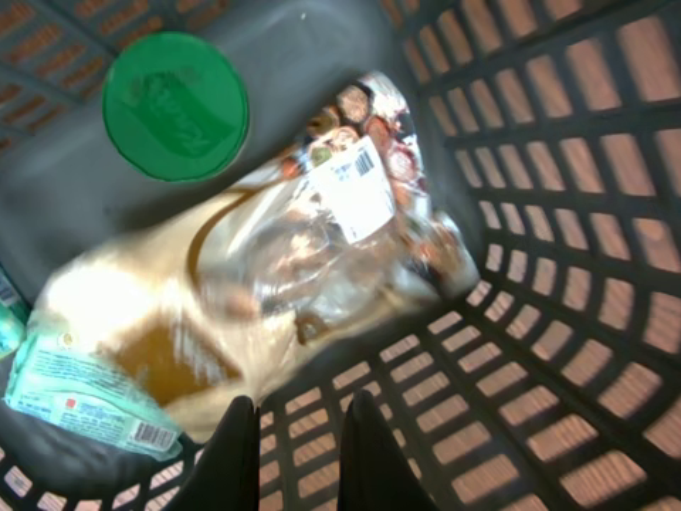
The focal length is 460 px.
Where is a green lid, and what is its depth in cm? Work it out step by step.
Pixel: (175, 91)
Edge pixels: (175, 33), (175, 180)
Span in pixels = 180 - 33 = 147 px
Physical span ≈ 6.4 cm
Depth = focal length * physical span / span in pixels = 460 * 6.4 / 147 = 20.0 cm
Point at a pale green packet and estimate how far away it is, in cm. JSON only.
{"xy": [67, 388], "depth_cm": 29.8}
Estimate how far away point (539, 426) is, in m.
0.202
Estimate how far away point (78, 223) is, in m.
0.300
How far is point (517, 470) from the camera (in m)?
0.192
